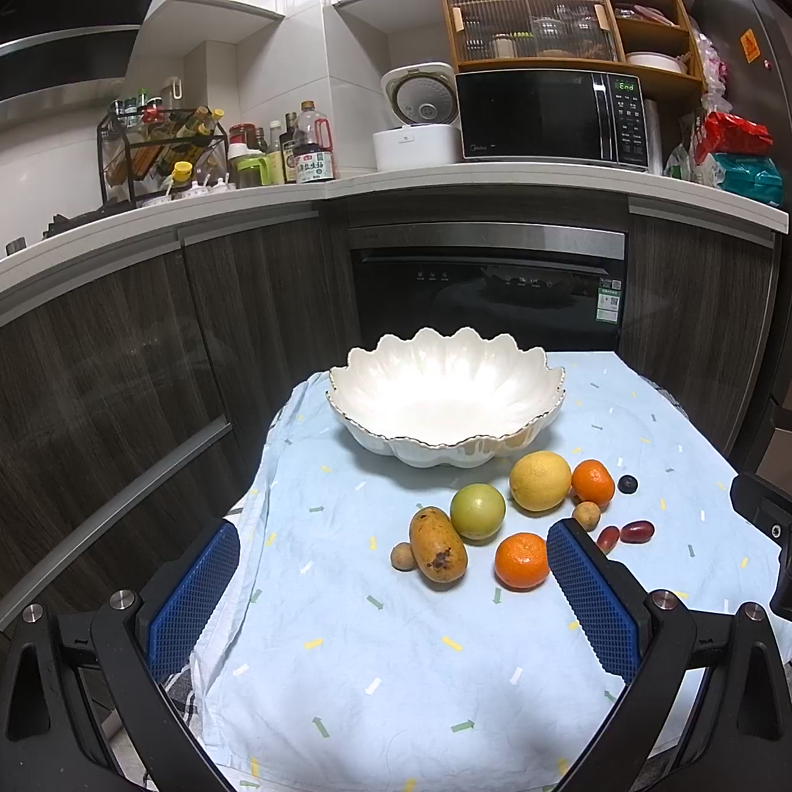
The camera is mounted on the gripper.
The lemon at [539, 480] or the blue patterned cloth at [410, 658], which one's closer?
blue patterned cloth
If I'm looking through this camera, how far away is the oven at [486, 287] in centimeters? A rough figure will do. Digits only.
69
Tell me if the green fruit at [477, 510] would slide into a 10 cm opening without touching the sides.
yes
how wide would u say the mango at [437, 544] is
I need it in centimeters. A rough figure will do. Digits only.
4
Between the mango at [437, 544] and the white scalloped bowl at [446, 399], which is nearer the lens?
mango
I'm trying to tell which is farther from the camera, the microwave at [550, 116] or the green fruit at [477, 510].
microwave
